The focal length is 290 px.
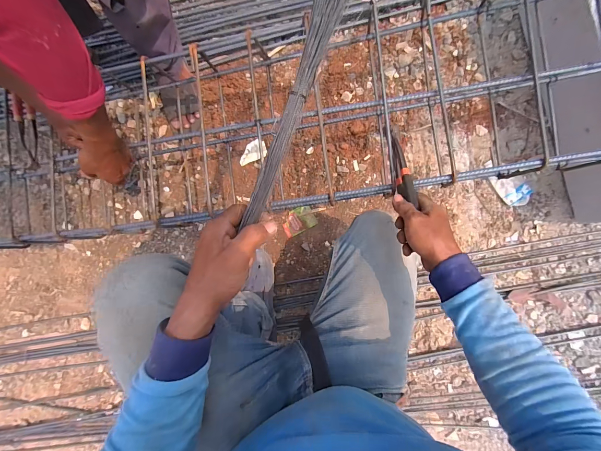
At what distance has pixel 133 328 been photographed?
1.119ft

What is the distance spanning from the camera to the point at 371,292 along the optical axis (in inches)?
19.50

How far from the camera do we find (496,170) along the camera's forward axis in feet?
1.880

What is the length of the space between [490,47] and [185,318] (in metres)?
0.986

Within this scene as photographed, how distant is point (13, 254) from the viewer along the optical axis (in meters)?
0.886

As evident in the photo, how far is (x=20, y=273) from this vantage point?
883 millimetres

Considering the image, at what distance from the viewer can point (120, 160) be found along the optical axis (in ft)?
1.788

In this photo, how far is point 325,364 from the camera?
45.0 centimetres

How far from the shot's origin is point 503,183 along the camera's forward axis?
2.439 feet

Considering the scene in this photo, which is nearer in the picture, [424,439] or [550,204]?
[424,439]

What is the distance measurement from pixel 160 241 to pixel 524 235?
3.186 ft

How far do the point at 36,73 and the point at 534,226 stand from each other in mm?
1001

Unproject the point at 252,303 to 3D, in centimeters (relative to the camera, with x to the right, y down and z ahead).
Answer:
(-10.9, 17.7, 66.0)

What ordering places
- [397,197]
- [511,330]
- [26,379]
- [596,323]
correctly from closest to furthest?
[511,330] → [397,197] → [596,323] → [26,379]

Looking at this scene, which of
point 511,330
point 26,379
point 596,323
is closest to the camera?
point 511,330

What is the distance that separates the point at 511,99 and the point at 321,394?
2.762 ft

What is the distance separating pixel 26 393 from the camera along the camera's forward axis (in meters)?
0.851

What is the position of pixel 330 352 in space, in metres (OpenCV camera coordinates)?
(0.046, 0.199, 0.459)

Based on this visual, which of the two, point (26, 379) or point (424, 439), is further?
point (26, 379)

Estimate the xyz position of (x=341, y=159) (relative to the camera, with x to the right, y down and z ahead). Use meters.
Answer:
(0.110, -0.179, 0.793)

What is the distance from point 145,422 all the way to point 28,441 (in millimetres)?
968

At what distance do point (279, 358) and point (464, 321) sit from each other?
0.258m

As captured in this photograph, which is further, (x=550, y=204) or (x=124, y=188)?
(x=124, y=188)
